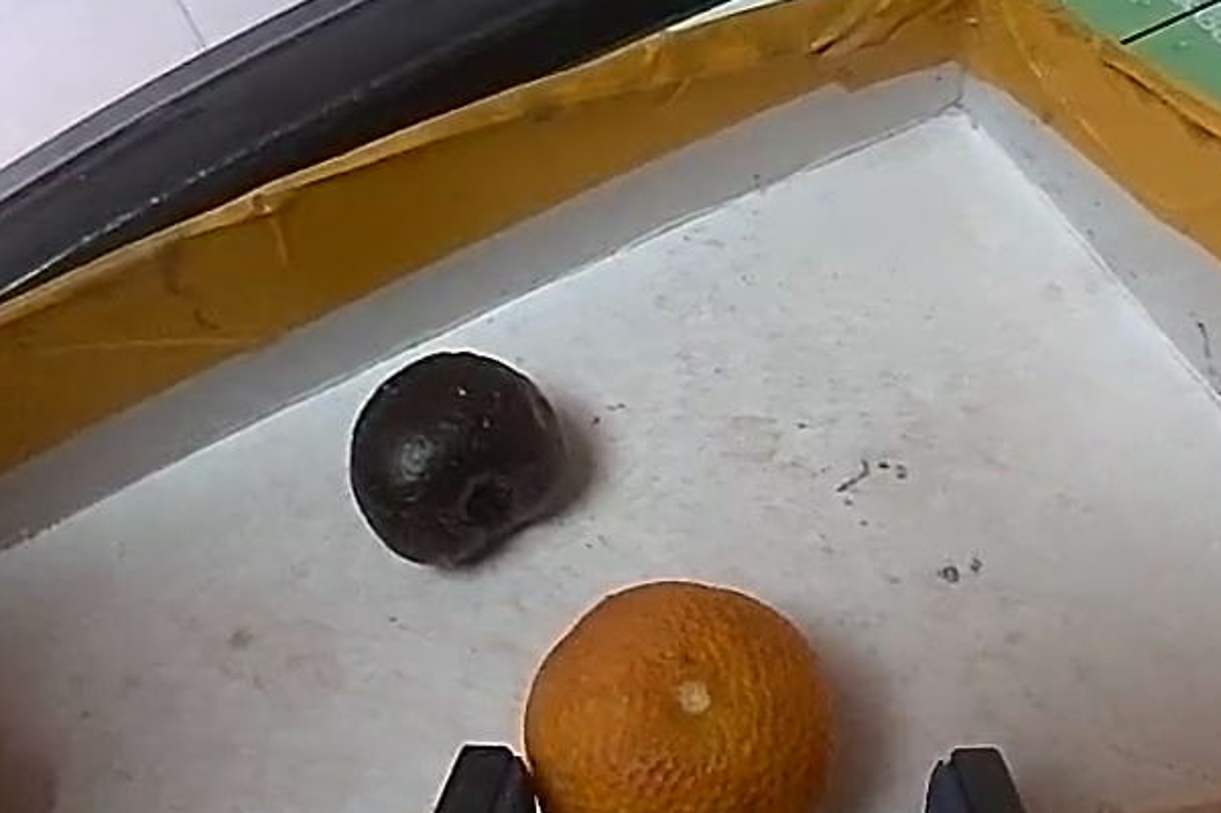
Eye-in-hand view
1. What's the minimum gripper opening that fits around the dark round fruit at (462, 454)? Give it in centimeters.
2.6 cm wide.
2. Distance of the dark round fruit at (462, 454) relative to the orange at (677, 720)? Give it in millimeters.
Around 44 mm, point to point.
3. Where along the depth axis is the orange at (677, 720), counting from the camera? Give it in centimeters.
Approximately 11.5 cm.
